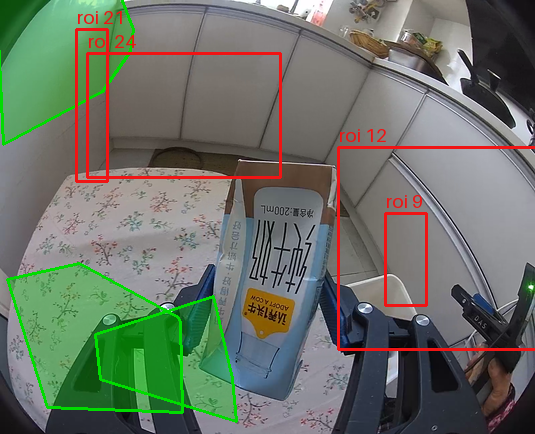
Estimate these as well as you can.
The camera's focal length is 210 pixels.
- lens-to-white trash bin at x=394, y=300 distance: 41.5 cm
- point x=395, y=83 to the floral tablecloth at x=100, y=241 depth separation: 34.9 cm
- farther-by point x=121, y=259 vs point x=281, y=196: 17.6 cm
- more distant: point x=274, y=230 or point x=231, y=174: Point x=231, y=174
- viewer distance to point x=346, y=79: 78.0 cm
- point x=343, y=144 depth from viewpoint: 98.8 cm
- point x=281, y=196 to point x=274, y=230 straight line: 1.6 cm
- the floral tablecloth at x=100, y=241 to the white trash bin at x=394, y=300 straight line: 64.4 cm
